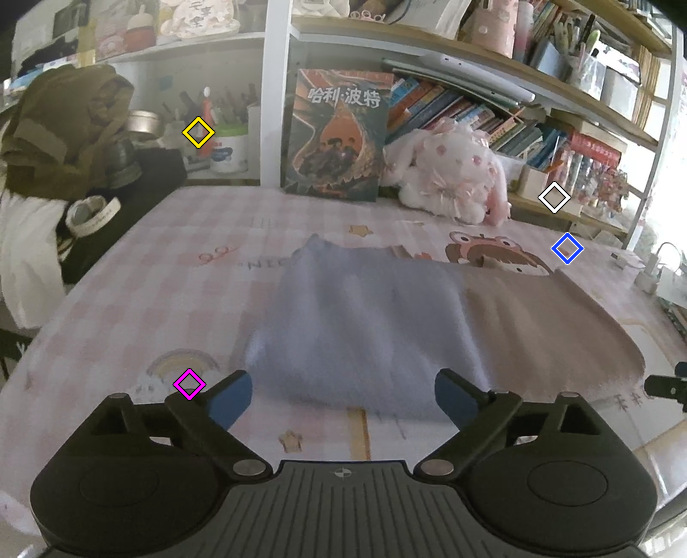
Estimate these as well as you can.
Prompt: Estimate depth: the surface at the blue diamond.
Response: 53.3 centimetres

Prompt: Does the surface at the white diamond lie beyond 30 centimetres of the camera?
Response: yes

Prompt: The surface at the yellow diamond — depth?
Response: 61.6 centimetres

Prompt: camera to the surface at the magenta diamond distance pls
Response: 22.3 centimetres

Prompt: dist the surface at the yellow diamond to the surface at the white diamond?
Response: 83.7 centimetres

